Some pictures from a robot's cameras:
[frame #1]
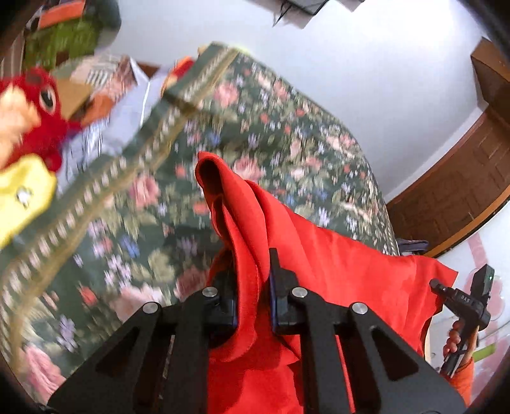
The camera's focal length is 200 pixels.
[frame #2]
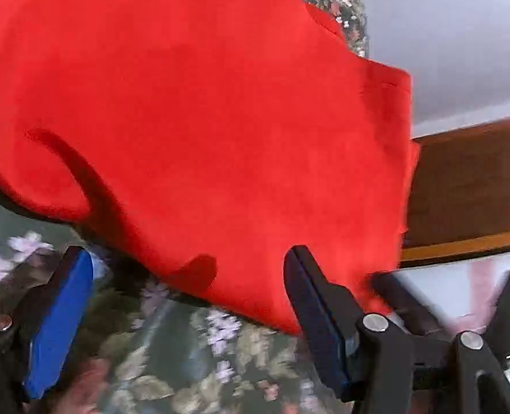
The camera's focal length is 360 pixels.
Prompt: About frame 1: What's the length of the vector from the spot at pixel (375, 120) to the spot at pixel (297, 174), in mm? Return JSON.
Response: {"result_mm": 1390}

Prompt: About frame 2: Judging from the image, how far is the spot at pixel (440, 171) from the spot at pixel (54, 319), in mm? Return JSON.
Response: {"result_mm": 2283}

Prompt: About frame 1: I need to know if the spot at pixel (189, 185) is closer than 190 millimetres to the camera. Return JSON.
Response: {"result": false}

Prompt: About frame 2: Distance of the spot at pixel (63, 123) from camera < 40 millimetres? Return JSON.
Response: {"result": false}

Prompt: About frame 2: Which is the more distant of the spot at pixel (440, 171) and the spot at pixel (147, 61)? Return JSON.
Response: {"result": "spot at pixel (440, 171)"}

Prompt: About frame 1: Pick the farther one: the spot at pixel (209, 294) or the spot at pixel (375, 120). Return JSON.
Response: {"result": "spot at pixel (375, 120)"}

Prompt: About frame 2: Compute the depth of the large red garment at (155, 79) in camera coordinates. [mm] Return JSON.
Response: {"result_mm": 141}

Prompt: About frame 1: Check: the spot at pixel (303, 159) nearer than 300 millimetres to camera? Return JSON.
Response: {"result": false}

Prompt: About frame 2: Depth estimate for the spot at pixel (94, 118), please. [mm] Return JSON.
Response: {"result_mm": 118}

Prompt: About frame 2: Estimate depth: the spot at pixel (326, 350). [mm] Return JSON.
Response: {"result_mm": 83}

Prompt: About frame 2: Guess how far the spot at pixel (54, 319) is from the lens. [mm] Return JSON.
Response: {"result_mm": 75}

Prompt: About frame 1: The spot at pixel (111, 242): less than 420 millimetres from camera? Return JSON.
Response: {"result": true}

